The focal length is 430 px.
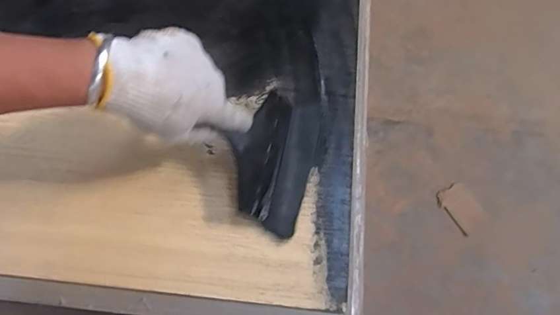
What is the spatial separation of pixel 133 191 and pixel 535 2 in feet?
6.373

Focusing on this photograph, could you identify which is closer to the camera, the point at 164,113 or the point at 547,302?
the point at 164,113

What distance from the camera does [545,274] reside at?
1.375 metres

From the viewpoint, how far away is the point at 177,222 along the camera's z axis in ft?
1.661

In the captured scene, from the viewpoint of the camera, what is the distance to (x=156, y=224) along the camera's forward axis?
50.6 centimetres

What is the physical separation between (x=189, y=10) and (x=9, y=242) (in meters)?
0.380

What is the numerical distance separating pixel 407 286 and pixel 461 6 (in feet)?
3.895

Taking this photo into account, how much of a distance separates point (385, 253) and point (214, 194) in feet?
3.353

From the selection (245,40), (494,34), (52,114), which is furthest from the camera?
(494,34)

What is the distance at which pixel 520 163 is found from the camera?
151.0 centimetres

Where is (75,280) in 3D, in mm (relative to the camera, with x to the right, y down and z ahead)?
(-230, 139, 479)

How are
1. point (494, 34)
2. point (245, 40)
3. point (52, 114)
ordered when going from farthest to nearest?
1. point (494, 34)
2. point (245, 40)
3. point (52, 114)

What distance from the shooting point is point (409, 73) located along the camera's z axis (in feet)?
5.440

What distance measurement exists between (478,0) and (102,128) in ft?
5.782

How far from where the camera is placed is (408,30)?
171.3cm

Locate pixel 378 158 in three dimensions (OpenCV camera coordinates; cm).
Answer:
(34.9, 0.4, 150.5)

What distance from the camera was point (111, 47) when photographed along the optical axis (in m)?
0.348

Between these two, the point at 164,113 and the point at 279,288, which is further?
the point at 279,288

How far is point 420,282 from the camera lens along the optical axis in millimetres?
1368

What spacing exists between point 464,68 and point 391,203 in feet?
2.080

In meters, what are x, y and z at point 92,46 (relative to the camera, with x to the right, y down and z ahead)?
(-0.155, -0.091, 0.352)

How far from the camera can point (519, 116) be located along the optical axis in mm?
1570
